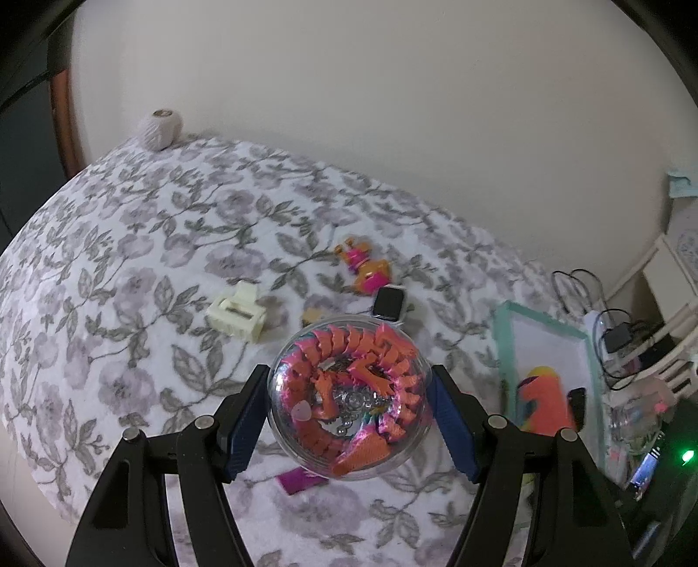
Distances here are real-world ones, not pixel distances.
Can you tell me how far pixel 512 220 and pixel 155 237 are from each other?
0.630 metres

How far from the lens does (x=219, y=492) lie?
4.7 centimetres

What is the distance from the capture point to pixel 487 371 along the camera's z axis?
11.17 inches

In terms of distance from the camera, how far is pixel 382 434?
0.307ft

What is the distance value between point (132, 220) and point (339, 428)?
418mm

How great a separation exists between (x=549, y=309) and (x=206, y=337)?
51.7 cm

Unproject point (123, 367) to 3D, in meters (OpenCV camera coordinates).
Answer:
(-0.225, 0.067, 0.192)

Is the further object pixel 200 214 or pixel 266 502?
pixel 200 214

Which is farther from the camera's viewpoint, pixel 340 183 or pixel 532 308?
pixel 340 183

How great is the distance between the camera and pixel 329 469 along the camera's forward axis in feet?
0.298

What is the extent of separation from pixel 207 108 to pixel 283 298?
21.71 inches

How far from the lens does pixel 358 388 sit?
0.101 m

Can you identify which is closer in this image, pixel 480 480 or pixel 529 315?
pixel 480 480

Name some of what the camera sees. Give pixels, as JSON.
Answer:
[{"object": "clear dragon ball", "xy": [350, 399]}]

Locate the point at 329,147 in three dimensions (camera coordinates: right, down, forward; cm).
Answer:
(-3.7, -30.3, 47.1)

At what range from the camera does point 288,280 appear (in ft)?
0.974

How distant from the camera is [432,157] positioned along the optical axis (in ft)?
1.402

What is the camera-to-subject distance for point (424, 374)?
0.351ft
